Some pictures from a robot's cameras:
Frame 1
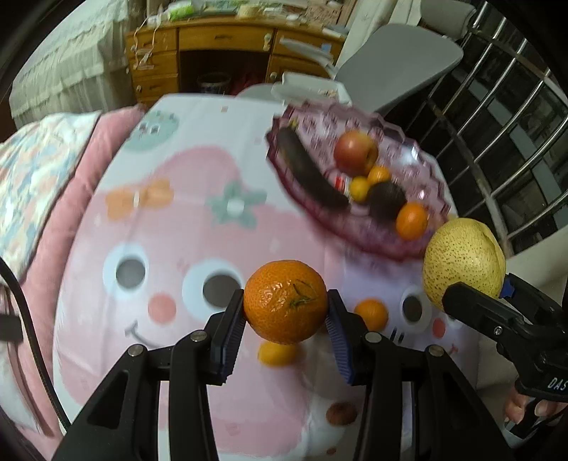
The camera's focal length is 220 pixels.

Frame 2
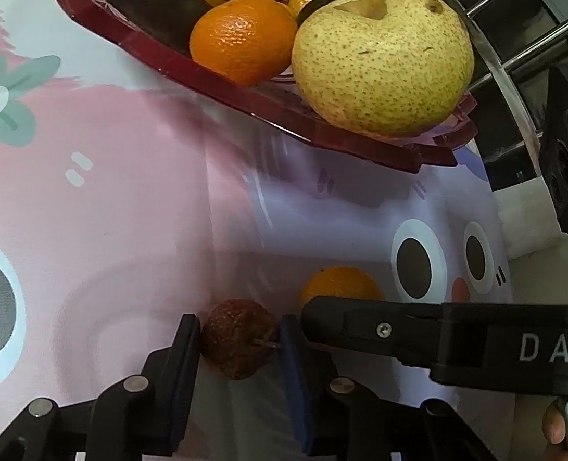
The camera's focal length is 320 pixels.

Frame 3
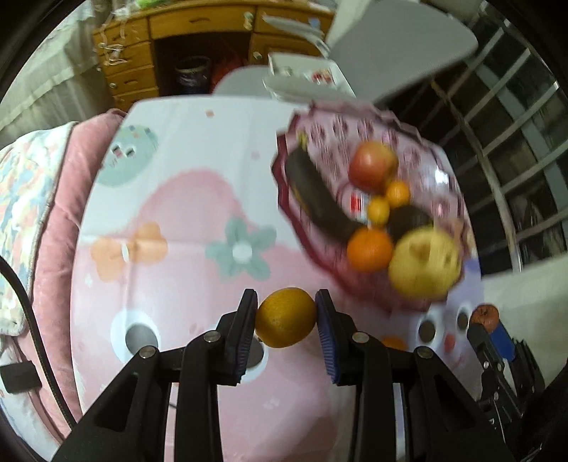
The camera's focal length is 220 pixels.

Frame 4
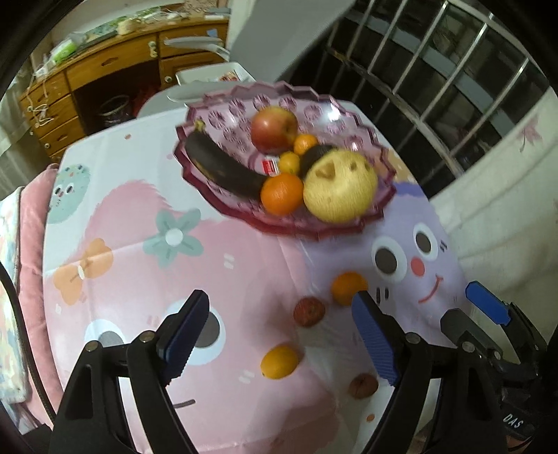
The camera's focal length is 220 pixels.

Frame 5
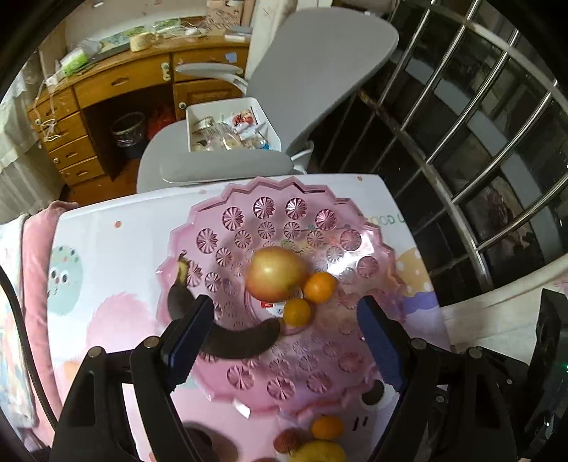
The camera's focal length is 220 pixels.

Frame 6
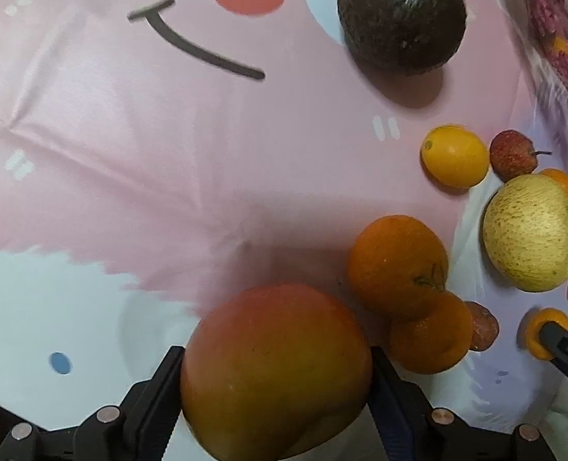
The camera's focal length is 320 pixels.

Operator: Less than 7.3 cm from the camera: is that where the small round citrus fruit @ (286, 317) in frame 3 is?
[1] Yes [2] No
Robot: [2]
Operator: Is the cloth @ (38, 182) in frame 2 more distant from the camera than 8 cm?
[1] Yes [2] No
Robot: [1]
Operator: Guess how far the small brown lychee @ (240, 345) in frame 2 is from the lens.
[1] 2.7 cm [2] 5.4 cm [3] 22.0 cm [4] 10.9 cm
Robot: [4]
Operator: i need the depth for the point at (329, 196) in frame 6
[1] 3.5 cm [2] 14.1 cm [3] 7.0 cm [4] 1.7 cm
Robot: [2]
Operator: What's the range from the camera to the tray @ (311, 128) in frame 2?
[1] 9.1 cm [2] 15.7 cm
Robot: [1]
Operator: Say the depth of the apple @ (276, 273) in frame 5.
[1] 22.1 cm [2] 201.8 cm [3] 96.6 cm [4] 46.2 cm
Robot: [1]
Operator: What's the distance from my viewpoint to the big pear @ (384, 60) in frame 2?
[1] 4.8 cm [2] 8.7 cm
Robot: [2]
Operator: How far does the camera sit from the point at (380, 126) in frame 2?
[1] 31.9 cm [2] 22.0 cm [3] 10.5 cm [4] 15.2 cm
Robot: [3]
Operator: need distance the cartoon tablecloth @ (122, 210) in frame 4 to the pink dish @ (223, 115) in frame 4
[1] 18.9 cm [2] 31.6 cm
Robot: [1]
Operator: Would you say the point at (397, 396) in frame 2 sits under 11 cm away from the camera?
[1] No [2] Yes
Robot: [1]
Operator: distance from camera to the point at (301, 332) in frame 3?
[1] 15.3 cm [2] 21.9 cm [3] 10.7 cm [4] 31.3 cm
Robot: [3]
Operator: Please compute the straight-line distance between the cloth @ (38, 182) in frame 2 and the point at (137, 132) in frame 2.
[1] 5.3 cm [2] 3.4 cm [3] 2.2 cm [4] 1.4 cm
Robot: [1]
